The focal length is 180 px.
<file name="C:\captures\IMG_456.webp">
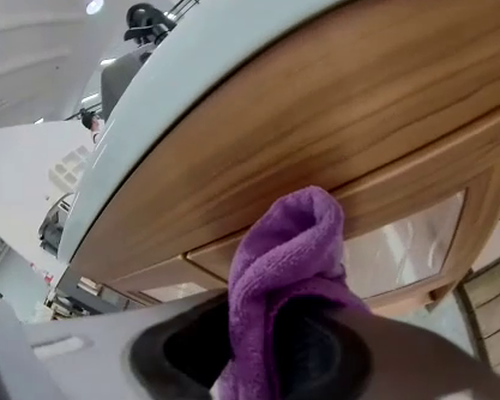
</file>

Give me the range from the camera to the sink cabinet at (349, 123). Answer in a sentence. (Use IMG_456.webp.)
Its depth is about 7.1 centimeters.

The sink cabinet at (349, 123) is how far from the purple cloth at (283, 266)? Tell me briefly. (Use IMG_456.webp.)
Approximately 7.3 centimeters.

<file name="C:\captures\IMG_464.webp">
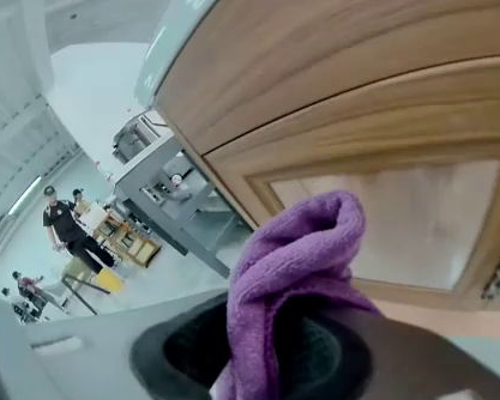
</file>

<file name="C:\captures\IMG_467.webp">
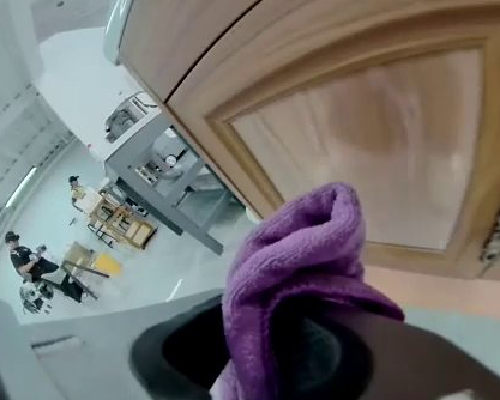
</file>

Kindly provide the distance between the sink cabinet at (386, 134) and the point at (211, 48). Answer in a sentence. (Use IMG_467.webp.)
It's about 12.1 centimeters.

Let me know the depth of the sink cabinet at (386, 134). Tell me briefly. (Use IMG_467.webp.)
Roughly 8.9 centimeters from the viewpoint.

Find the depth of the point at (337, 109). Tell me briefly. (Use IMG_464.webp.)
Maybe 9.3 centimeters.

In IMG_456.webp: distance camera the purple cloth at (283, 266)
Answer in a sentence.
It's roughly 8.3 centimeters from the lens.

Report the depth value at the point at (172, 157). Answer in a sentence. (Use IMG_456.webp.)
Its depth is about 9.2 centimeters.

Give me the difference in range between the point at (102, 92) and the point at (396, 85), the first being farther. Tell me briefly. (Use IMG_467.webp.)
Estimated 213.3 centimeters.

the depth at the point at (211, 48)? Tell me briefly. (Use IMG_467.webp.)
9.5 centimeters, roughly.

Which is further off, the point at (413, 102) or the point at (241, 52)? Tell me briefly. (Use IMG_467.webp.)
The point at (241, 52), by depth.

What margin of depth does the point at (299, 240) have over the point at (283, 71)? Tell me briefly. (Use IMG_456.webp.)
2.5 centimeters.

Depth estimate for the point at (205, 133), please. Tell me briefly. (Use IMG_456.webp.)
Close to 8.2 centimeters.

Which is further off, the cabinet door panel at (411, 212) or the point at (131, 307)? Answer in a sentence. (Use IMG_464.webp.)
The point at (131, 307) is farther.

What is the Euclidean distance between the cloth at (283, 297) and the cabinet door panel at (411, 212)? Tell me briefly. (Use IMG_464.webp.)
About 12.4 centimeters.

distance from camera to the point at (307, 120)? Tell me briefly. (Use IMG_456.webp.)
7.3 centimeters from the camera.

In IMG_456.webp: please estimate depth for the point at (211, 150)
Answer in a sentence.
That's 8.7 centimeters.

